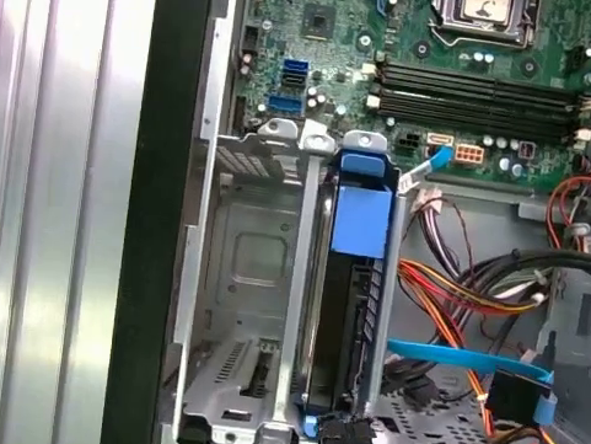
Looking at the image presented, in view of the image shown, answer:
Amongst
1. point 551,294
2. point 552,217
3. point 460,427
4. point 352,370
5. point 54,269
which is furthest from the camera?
point 54,269

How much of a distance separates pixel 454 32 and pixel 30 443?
0.419 m

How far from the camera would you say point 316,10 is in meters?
0.333

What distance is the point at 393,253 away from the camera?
0.202 m

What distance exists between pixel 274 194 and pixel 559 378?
0.235 meters

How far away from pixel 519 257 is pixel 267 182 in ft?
0.565

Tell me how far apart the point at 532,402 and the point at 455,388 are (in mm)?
213

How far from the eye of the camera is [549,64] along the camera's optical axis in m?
0.331

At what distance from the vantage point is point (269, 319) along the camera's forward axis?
0.347m

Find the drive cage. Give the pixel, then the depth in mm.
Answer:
(238, 273), 348 mm

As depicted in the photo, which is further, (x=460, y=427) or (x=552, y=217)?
(x=552, y=217)

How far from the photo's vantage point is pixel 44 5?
1.162 ft

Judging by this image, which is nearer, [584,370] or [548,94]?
[584,370]

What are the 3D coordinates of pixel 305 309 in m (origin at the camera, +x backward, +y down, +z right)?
(-0.200, 0.036, 0.004)

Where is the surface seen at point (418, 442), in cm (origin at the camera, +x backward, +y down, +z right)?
(-23.9, 11.2, 6.3)

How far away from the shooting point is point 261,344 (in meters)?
0.327

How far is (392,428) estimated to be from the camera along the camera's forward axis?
10.07 inches

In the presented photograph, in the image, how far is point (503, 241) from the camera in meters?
0.341
